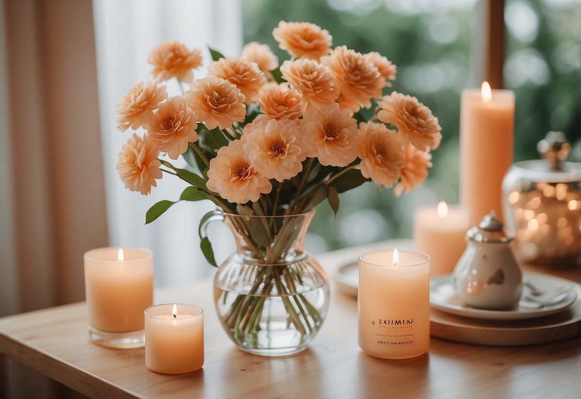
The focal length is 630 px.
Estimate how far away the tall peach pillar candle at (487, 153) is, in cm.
130.8
